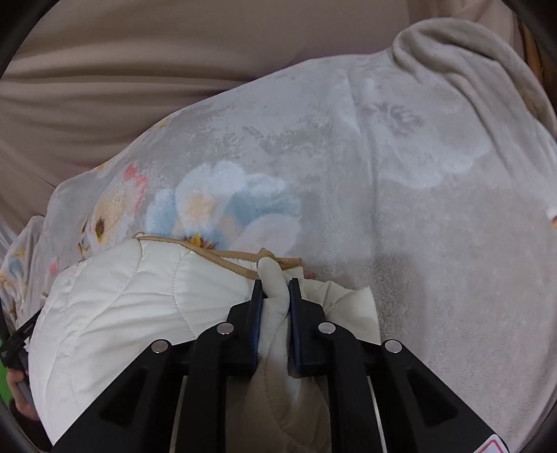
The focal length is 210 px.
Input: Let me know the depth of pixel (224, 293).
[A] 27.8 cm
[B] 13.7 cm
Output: B
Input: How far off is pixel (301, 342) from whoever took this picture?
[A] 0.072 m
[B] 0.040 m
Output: A
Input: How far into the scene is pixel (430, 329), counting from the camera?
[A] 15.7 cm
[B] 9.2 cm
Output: B
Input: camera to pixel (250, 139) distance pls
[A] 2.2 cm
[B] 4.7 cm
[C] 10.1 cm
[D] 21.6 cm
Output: D
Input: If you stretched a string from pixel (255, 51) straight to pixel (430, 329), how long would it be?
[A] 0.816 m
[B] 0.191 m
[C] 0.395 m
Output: C
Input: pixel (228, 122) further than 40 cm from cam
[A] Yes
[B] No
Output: B
